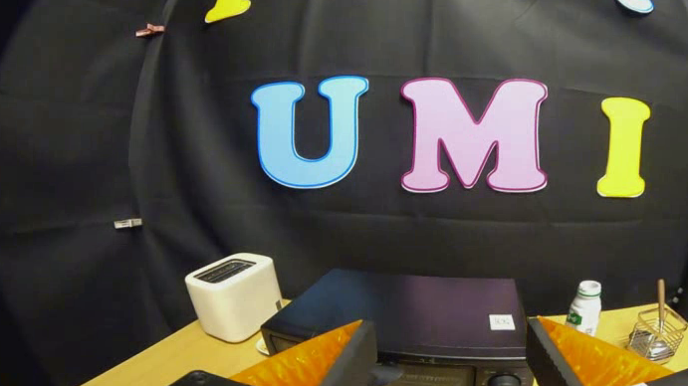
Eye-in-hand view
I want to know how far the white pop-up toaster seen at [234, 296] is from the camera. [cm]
58.8 cm.
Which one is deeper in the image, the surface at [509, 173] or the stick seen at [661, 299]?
The surface at [509, 173].
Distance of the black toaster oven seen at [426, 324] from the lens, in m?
0.348 m.
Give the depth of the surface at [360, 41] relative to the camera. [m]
0.783 m.
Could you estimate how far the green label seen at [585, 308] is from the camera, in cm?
37.4 cm.
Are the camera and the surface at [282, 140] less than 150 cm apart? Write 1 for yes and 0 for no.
1
